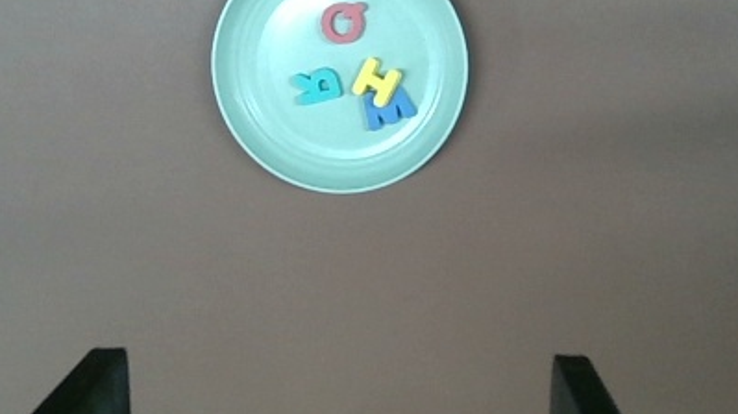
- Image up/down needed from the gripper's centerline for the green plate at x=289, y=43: up
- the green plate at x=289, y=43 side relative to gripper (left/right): left
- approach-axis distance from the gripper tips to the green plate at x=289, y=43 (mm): 420
